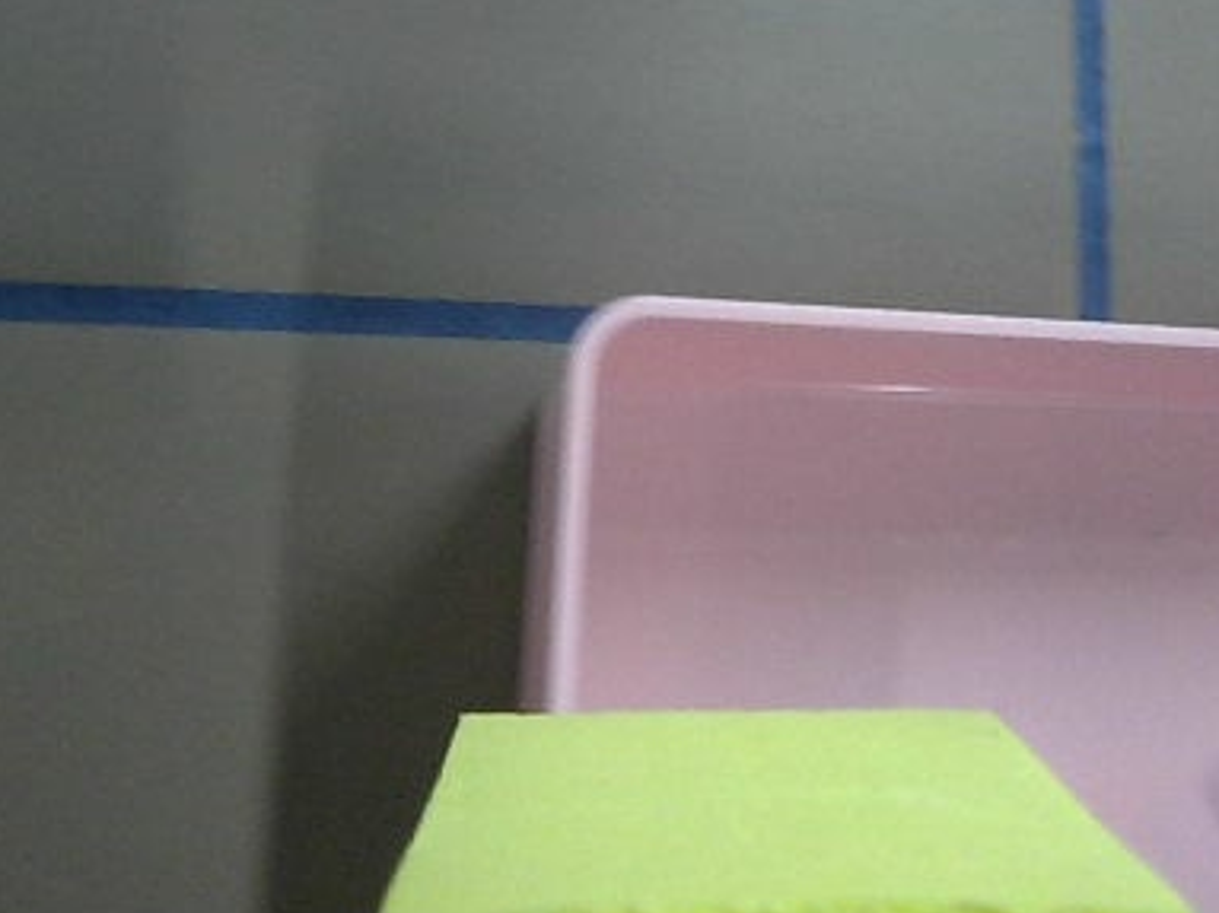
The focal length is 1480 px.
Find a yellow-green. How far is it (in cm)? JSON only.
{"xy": [625, 857], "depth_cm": 12.6}
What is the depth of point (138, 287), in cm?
36.3
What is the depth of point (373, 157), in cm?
38.0
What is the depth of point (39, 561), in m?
0.350
